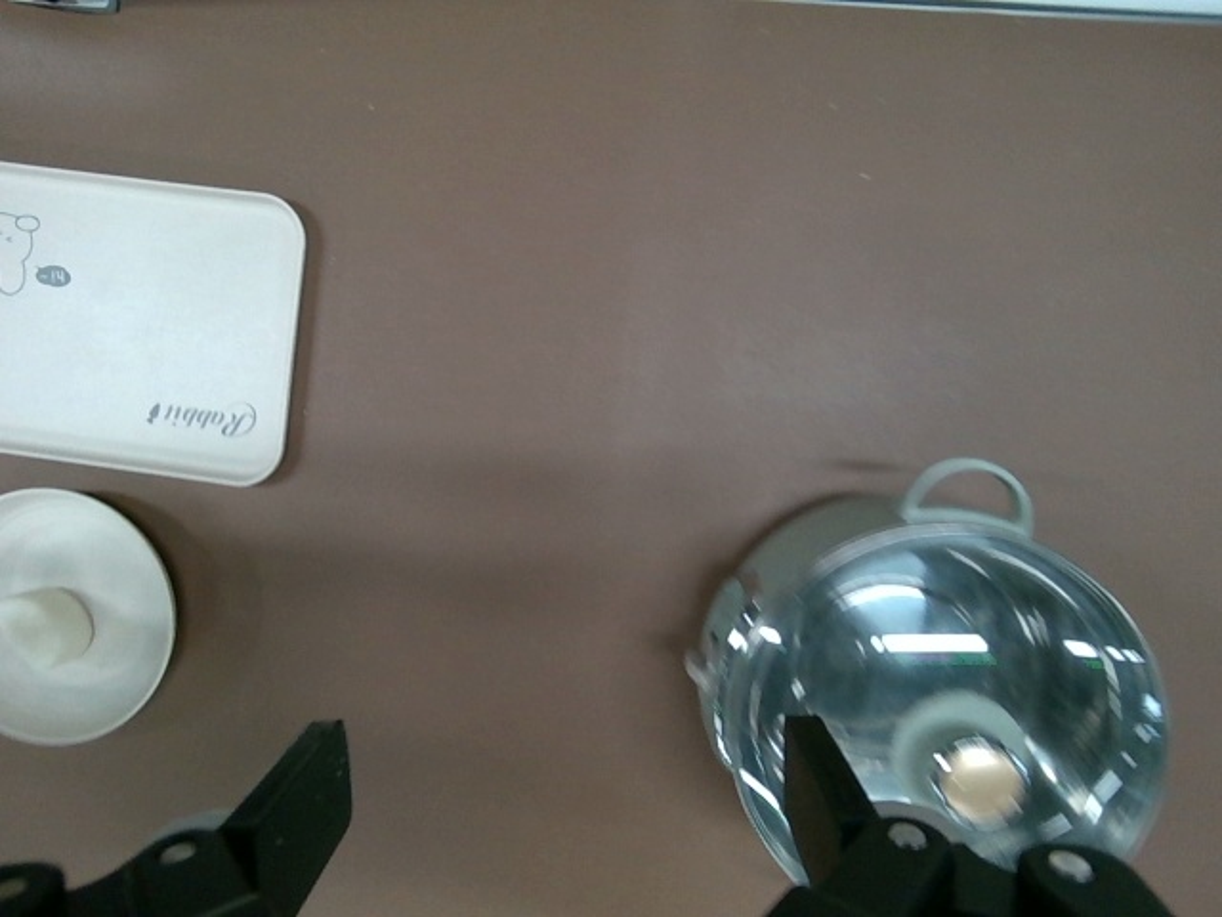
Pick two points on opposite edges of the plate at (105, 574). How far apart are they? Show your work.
Real span ~ 18.8 cm
Opposite edges: (88, 497), (88, 740)
Span in pixels = 740 - 497 = 243 px
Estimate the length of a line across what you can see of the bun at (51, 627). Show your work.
Real span ~ 5.8 cm
Opposite edges: (31, 593), (69, 659)
Span in pixels = sqrt((69 - 31)**2 + (659 - 593)**2) = 76 px
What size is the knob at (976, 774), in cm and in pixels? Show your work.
Real span ~ 4.5 cm
Opposite edges: (957, 742), (1005, 822)
Span in pixels = sqrt((1005 - 957)**2 + (822 - 742)**2) = 93 px
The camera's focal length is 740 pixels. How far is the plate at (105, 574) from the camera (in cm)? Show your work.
Distance = focal length * real span / span in pixels = 740 * 18.8 / 243 = 57.3 cm
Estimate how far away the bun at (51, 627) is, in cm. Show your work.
Distance = focal length * real span / span in pixels = 740 * 5.8 / 76 = 56.5 cm
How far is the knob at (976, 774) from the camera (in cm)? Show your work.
Distance = focal length * real span / span in pixels = 740 * 4.5 / 93 = 35.8 cm
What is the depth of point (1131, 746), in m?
0.419
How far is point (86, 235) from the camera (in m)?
0.562
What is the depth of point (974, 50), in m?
0.517
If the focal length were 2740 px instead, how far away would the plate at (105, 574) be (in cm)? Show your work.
Distance = focal length * real span / span in pixels = 2740 * 18.8 / 243 = 212.0 cm
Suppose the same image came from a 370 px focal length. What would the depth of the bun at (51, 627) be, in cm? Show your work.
Distance = focal length * real span / span in pixels = 370 * 5.8 / 76 = 28.2 cm
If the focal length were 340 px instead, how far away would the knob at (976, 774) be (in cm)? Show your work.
Distance = focal length * real span / span in pixels = 340 * 4.5 / 93 = 16.5 cm
